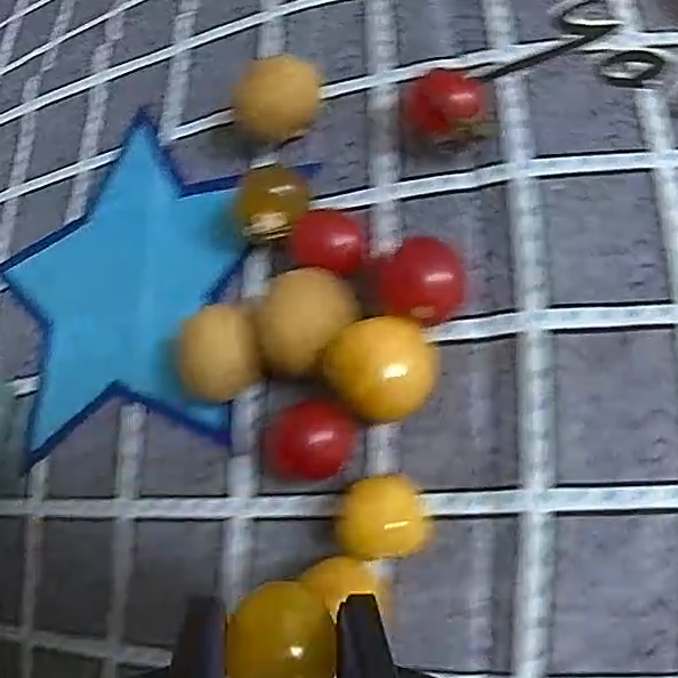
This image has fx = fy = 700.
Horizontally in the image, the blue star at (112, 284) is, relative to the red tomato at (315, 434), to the left.
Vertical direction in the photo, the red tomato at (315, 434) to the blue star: up.
